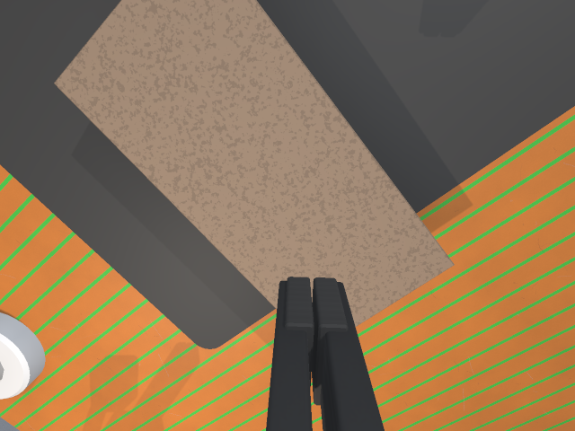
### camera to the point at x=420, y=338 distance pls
I'd say 26.0 cm.

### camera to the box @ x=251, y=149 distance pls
I'd say 16.6 cm.

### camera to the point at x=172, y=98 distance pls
I'd say 15.9 cm.

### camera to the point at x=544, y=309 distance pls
I'd say 24.6 cm.

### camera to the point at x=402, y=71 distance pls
I'd say 19.3 cm.

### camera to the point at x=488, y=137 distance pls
I'd say 20.4 cm.

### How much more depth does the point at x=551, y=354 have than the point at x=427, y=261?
Just about 7.6 cm.

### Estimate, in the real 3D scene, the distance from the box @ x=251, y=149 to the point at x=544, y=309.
Straight line: 27.7 cm.

